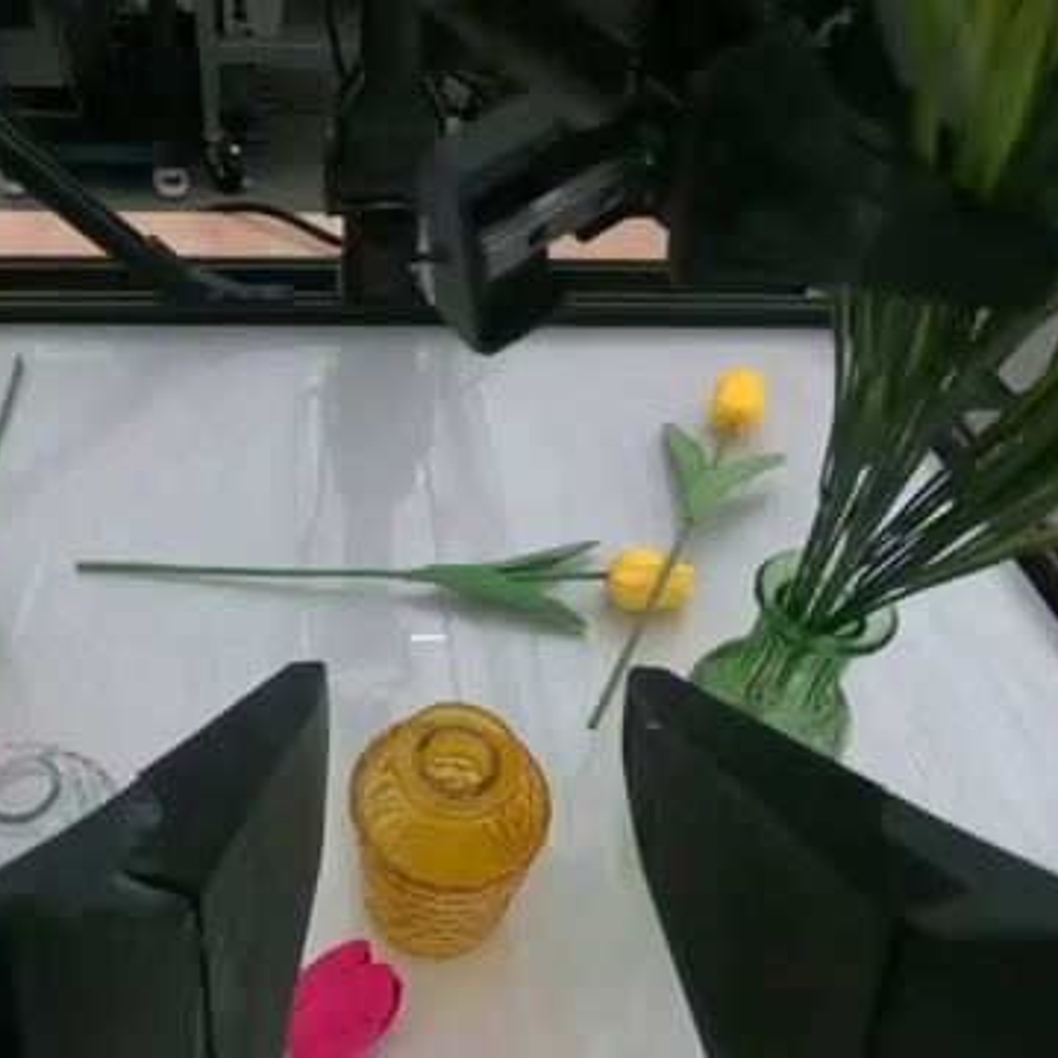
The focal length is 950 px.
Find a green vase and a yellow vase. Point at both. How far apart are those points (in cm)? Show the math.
Green vase: pixel (771, 671), depth ≈ 32.5 cm
Yellow vase: pixel (451, 797), depth ≈ 31.4 cm
Difference in the image plane ≈ 11.7 cm
Depth difference = 32.5 - 31.4 = 1.1 cm
Total distance = √(difference in the image plane² + depth difference²) = √(11.7² + 1.1²) = 11.8 cm
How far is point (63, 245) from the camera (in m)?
0.76
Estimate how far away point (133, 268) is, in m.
0.66
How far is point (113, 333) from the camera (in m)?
0.68
